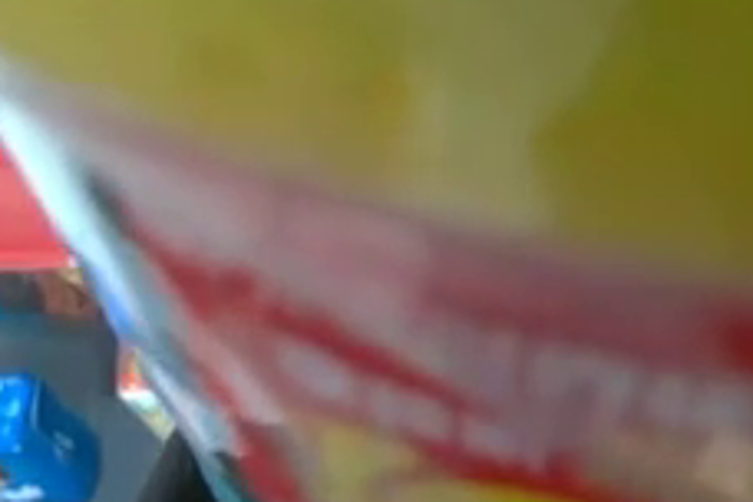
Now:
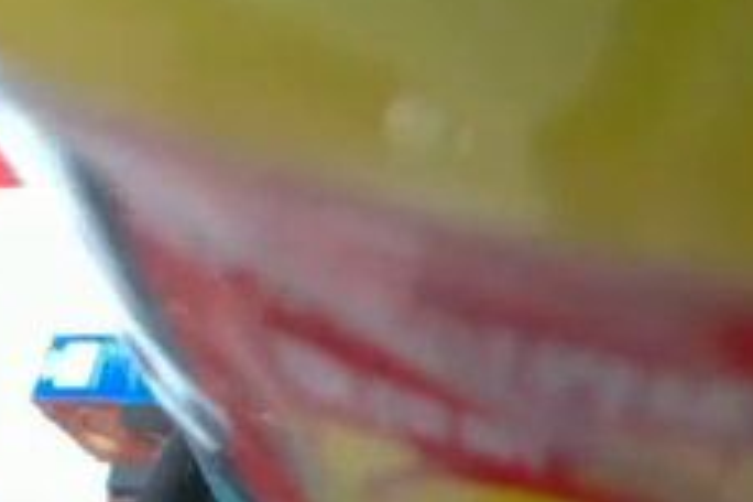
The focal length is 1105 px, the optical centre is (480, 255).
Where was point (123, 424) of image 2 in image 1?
out of view
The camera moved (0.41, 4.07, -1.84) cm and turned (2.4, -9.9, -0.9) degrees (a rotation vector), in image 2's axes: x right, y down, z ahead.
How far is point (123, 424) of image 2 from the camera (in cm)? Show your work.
Match in image 1: out of view, so can't triangulate
Depth by eye ≈ 64.8 cm
